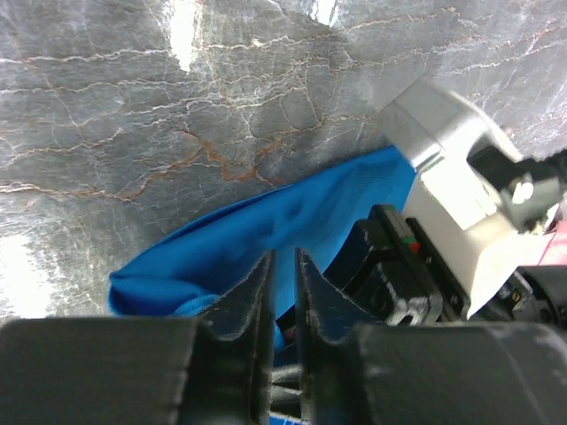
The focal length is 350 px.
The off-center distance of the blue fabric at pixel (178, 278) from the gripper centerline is 0.044m to the left.
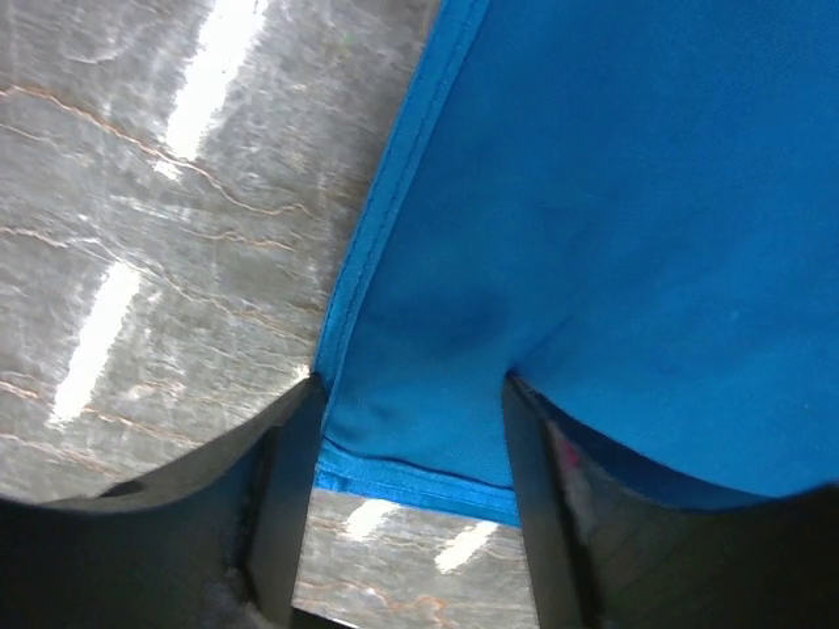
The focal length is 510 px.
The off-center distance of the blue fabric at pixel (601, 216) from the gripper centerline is 0.046m to the right.
